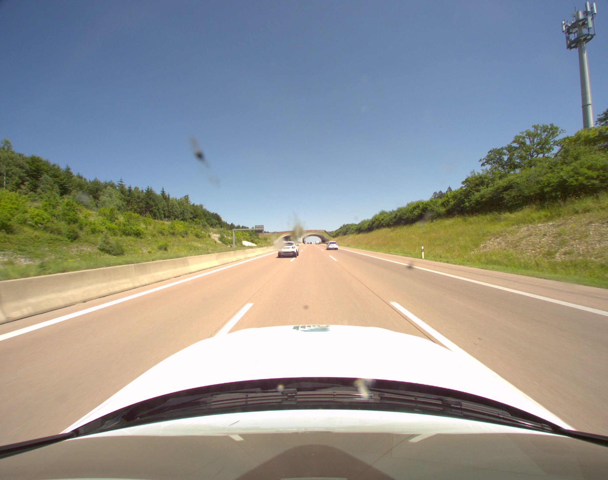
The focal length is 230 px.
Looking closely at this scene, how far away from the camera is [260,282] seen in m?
8.57

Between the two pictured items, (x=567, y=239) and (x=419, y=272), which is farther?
(x=567, y=239)

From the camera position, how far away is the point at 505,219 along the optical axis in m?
20.0

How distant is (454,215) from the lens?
33.2 meters

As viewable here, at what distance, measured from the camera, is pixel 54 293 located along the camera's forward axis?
18.2 ft

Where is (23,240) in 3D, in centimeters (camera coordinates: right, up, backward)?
(-3322, -22, -2652)

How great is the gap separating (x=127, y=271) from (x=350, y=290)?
7549mm

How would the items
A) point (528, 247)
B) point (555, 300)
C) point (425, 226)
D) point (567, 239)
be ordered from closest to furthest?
point (555, 300), point (567, 239), point (528, 247), point (425, 226)

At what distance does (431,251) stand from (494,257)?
26.6ft

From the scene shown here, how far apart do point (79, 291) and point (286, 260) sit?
1263 cm

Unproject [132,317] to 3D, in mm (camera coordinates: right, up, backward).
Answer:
(-3665, -1631, -4738)

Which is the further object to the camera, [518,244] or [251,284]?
[518,244]

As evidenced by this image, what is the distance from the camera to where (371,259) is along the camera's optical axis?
59.6 ft

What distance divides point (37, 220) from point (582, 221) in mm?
55028

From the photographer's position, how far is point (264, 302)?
5748 mm

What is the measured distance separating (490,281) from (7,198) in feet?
174

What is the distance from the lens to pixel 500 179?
24.2 meters

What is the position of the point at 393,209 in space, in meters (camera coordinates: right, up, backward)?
(23.39, 7.81, -62.04)

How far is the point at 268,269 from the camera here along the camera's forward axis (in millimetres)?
12655

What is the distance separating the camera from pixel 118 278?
7.44 meters

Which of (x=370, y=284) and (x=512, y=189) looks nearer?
(x=370, y=284)

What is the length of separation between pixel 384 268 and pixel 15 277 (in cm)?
1291

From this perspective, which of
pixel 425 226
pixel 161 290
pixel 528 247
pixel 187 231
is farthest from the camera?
pixel 187 231
